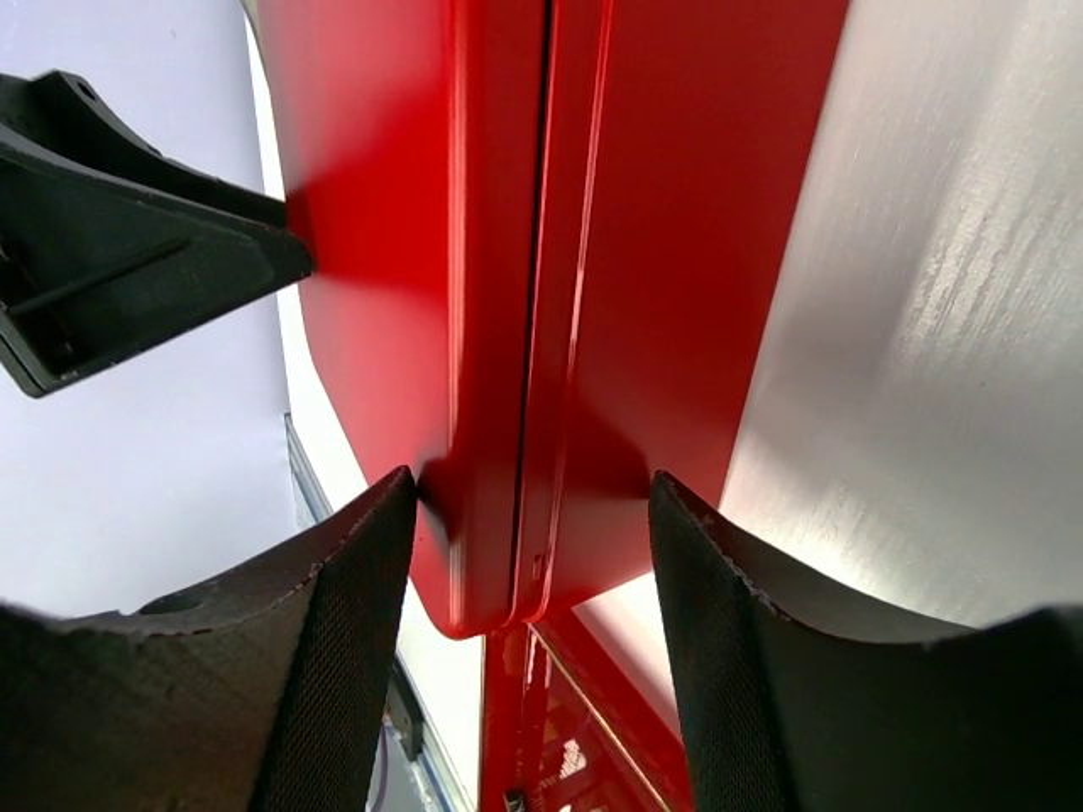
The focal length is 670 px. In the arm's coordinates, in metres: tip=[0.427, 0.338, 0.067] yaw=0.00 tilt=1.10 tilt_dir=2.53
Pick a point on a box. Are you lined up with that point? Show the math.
Box: pixel (500, 425)
Spot straight below the gripper: (531, 485)
Offset right in the picture ≈ 0.017 m (measured parallel to the ground, though from here the point appears left of the landing spot)
Offset up in the picture ≈ 0.024 m
Picture right, in the arm's axes = (cos(yaw), sin(yaw)) = (cos(0.00), sin(0.00)) = (1.000, 0.000)
Picture up, in the arm's axes = (-sin(yaw), cos(yaw)) = (0.000, 1.000)
Move = offset right · picture right + offset up · picture up = 0.017 · (1.000, 0.000) + 0.024 · (0.000, 1.000) = (0.017, 0.024) m
New position = tip + move = (0.427, 0.338) + (0.017, 0.024) = (0.444, 0.362) m
Distance to move = √(0.017² + 0.024²) = 0.029 m
Lined up (within 0.02 m)? 0.029 ≥ 0.02, so no
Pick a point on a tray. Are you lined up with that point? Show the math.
Tray: pixel (559, 729)
Spot straight below the gripper: (531, 485)
Offset right in the picture ≈ -0.067 m (measured parallel to the ground, though from here the point appears right of the landing spot)
Offset up in the picture ≈ -0.158 m
Picture right, in the arm's axes = (cos(yaw), sin(yaw)) = (cos(0.00), sin(0.00)) = (1.000, 0.000)
Picture up, in the arm's axes = (-sin(yaw), cos(yaw)) = (0.000, 1.000)
Move = offset right · picture right + offset up · picture up = -0.067 · (1.000, 0.000) + (-0.158) · (0.000, 1.000) = (-0.067, -0.158) m
New position = tip + move = (0.427, 0.338) + (-0.067, -0.158) = (0.360, 0.180) m
Distance to move = √((-0.067)² + (-0.158)²) = 0.172 m
Lined up (within 0.02 m)? 0.172 ≥ 0.02, so no
